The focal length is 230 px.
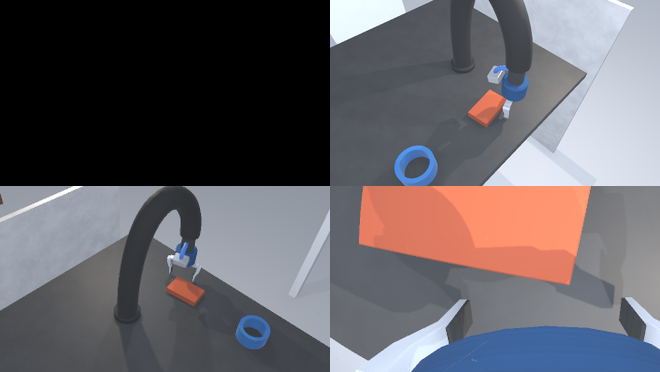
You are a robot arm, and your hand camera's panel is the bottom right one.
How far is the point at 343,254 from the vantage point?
14.9 centimetres

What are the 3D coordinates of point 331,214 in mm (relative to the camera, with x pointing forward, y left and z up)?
(142, 125, 43)

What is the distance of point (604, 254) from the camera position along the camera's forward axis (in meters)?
0.117

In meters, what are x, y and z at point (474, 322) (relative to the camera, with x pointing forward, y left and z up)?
(0.143, 0.013, -0.027)

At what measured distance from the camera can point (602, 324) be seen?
0.129 meters

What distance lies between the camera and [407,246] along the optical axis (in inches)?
4.42

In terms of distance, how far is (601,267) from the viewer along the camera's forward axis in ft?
0.390

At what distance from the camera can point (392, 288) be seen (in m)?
0.147

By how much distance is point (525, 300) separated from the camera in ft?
0.435

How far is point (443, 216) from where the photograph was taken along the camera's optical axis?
104 mm

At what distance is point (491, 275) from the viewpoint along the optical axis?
0.132 m
